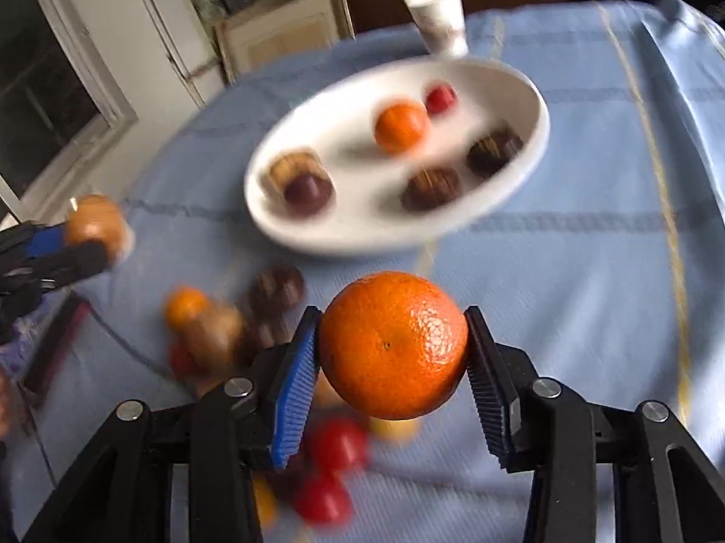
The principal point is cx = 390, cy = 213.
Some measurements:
Give me the signed offset of the tangerine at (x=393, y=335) from the camera along each of the axes x right, y up, z backward, in millimetres.
(0, -30, -97)
